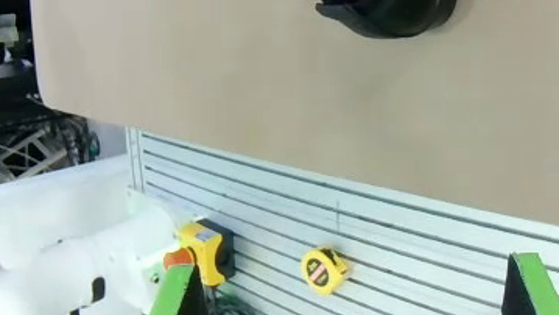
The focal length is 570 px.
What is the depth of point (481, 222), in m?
0.56
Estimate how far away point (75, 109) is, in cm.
83.4
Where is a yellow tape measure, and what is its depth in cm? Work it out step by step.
Location: (323, 268)
Opposite edges: (307, 253), (338, 284)
Span in pixels = sqrt((338 - 307)^2 + (284 - 253)^2) = 44 px
Real span ≈ 5.7 cm
Depth = focal length * real span / span in pixels = 570 * 5.7 / 44 = 73.8 cm
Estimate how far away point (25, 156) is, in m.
3.17
